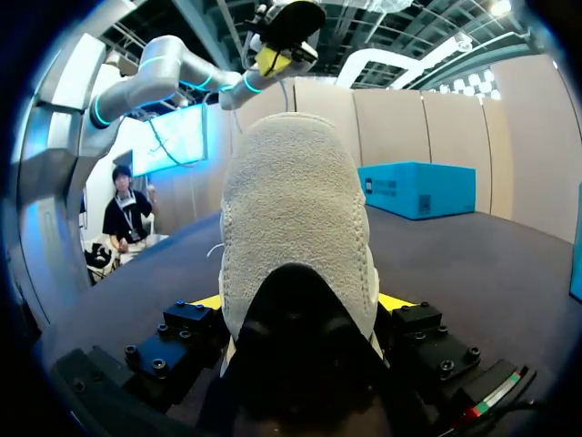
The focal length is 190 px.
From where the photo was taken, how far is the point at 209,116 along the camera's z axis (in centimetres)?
166.9

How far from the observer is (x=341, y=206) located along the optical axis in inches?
3.36

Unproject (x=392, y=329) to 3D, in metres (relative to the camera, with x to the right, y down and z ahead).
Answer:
(0.043, 0.051, 0.076)

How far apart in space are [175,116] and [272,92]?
1108mm

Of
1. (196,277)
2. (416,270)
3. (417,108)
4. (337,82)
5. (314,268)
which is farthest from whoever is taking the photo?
(337,82)

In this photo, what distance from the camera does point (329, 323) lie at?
63 mm

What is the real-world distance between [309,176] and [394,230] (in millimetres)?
320

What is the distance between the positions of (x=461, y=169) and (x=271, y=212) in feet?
1.933

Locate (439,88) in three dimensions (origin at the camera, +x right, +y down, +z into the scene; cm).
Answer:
(303.0, -301.0, 262.5)

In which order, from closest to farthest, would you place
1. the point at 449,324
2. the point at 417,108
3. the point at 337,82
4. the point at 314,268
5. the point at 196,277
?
1. the point at 314,268
2. the point at 449,324
3. the point at 196,277
4. the point at 417,108
5. the point at 337,82

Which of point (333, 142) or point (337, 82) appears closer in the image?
point (333, 142)

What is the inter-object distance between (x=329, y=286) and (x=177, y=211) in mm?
2248

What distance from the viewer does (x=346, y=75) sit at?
3078 millimetres

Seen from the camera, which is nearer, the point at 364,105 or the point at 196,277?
the point at 196,277

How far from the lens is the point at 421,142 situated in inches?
64.04

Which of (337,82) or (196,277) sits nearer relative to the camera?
(196,277)

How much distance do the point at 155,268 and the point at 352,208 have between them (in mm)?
319

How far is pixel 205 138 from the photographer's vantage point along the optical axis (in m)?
1.643

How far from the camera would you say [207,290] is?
18.7 centimetres

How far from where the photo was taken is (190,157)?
164.5cm

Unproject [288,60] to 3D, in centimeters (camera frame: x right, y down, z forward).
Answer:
(-2.0, -21.7, 18.5)

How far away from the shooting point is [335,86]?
1.590 meters

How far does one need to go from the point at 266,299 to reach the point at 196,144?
2077 millimetres
